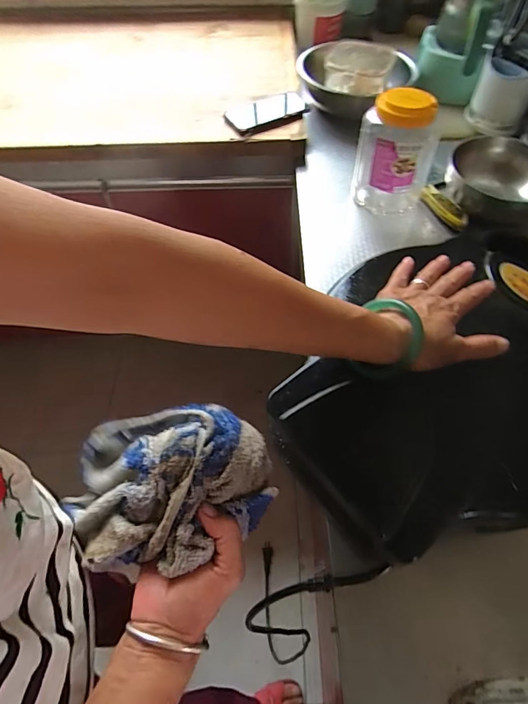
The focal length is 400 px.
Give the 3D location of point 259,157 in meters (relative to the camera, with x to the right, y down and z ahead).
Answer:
(-0.007, -0.382, 0.757)

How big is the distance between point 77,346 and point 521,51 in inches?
56.75

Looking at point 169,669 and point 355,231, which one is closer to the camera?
point 169,669

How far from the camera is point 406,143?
551 millimetres

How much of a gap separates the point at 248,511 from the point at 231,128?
68.0cm

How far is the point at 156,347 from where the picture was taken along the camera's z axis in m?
1.384

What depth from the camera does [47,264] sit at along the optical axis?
20.4cm

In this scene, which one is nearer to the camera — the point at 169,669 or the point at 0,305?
the point at 0,305

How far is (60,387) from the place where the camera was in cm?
135.7

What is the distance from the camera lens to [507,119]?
2.329ft

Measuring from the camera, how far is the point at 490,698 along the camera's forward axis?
0.353 m

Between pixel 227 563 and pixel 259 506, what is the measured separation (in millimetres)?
48

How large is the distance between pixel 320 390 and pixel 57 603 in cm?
24.5

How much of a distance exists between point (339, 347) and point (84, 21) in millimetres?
1240

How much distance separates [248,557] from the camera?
1.159 m

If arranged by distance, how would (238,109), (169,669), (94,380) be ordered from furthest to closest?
(94,380), (238,109), (169,669)

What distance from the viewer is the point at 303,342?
1.077 feet

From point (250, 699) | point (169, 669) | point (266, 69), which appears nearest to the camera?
point (169, 669)

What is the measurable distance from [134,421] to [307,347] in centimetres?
18.9

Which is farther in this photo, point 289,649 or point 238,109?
point 289,649

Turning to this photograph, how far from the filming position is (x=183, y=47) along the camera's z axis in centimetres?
93.8

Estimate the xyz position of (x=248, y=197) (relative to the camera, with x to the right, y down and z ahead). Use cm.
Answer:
(-3.4, -36.0, 90.4)

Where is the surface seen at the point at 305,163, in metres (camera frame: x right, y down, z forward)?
(0.086, -0.388, 0.791)
